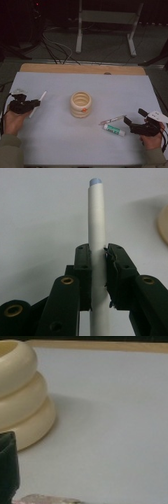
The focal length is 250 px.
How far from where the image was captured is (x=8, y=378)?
238 mm

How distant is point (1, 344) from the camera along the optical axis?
0.30 meters

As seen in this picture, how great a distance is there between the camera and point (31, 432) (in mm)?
270

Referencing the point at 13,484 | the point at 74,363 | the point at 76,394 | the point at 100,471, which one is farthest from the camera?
the point at 74,363

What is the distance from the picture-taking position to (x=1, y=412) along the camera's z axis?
247mm

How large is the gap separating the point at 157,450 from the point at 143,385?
131 millimetres

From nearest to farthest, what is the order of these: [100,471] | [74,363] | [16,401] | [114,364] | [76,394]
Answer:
[100,471]
[16,401]
[76,394]
[114,364]
[74,363]

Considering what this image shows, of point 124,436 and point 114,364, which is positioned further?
point 114,364

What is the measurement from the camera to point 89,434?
276 mm

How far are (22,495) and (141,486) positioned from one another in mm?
107

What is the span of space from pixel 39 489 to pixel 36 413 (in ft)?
0.27

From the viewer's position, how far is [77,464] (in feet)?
0.79

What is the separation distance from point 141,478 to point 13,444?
0.487 ft

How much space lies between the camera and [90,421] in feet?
0.97

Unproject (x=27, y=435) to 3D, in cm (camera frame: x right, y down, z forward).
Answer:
(-5.8, 1.6, 26.8)

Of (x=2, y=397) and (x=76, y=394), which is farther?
(x=76, y=394)

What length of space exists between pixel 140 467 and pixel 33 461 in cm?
11.1

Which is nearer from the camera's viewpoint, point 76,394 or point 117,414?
point 117,414

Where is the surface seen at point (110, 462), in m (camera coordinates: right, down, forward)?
(0.026, 0.040, 0.232)

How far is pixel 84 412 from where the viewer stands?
0.32m

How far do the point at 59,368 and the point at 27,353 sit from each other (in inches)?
8.14

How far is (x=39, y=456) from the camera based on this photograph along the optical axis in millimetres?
266

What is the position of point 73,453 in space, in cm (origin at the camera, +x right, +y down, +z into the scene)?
(-1.0, 3.5, 25.7)
